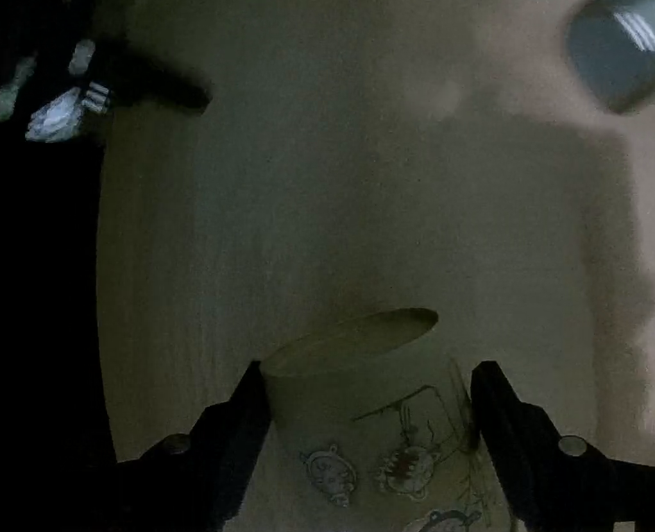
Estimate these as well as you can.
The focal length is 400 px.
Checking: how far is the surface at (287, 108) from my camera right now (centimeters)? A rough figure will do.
roughly 15 centimeters
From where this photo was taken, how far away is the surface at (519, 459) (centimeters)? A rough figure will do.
roughly 7 centimeters
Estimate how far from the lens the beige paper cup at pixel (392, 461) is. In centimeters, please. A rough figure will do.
roughly 8 centimeters
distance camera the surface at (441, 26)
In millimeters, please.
roughly 164 millimeters
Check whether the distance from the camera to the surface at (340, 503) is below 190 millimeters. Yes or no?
yes
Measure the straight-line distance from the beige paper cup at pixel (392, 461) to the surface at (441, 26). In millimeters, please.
roughly 187 millimeters
